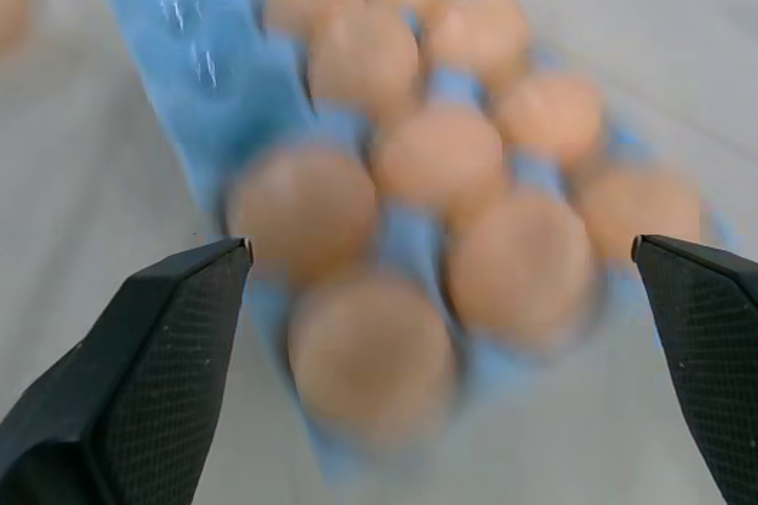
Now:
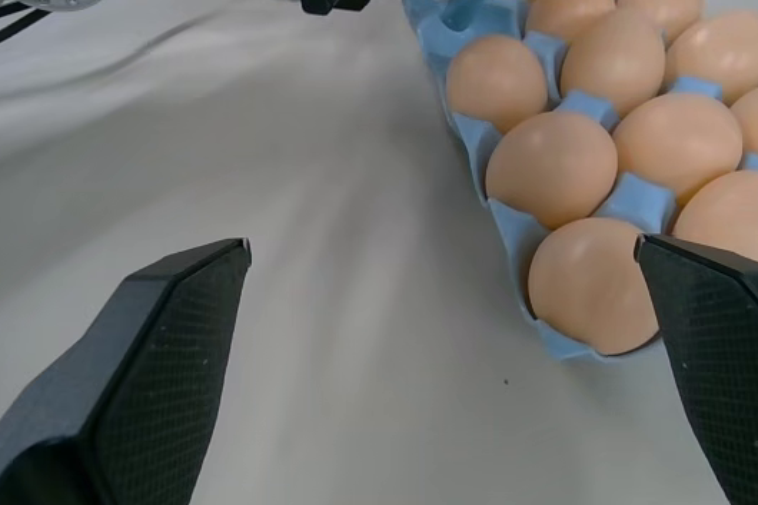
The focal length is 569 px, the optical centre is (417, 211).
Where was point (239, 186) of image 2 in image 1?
out of view
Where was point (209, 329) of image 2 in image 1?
on the gripper
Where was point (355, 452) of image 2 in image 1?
out of view
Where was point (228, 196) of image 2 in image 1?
out of view
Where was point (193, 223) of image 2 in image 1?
out of view
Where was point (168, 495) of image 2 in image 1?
on the gripper
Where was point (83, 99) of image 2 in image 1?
out of view
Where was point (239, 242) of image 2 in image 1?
on the gripper
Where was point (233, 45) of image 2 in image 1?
out of view
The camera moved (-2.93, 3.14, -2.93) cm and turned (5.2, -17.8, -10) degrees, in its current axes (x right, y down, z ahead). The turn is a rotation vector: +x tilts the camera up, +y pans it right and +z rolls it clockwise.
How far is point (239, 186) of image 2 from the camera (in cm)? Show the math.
Same point in image 1: out of view, so can't triangulate
Depth by eye ~ 25.0 cm
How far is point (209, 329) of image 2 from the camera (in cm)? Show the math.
Same point in image 1: it moves with the camera, so can't triangulate
Depth by eye ~ 8.3 cm
